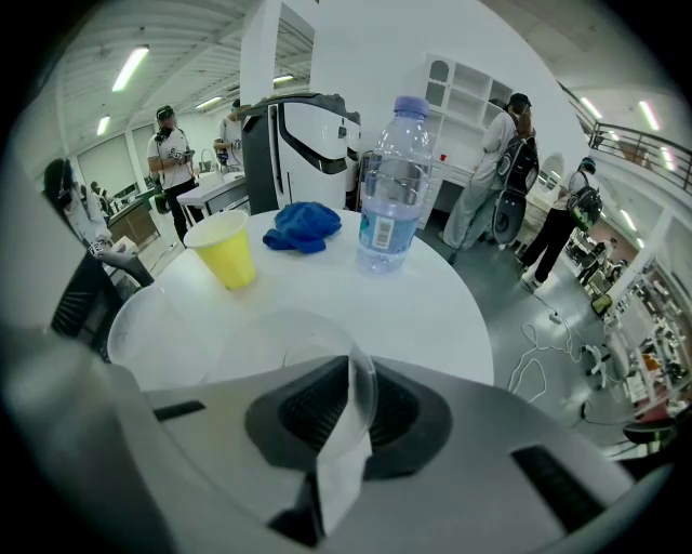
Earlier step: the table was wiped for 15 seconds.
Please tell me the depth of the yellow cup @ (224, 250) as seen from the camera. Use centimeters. approx. 12.9cm
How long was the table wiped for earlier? 15 seconds
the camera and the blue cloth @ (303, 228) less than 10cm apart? no
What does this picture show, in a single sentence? A wide-angle gripper camera looks over a white table with a cup, a cloth and a bottle on it, in a large room where several people are standing.
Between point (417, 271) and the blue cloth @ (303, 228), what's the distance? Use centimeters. approx. 17.4cm
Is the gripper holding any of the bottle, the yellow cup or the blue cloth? No, none of them
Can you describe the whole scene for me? A fisheye view looks across a round white table holding a yellow cup, a crumpled blue cloth and a clear plastic bottle, with a grey gripper in the foreground. Behind it is a bright, workshop-like room with white walls and strip lights. Several people stand around, some wearing backpacks, and cables lie on the grey floor.
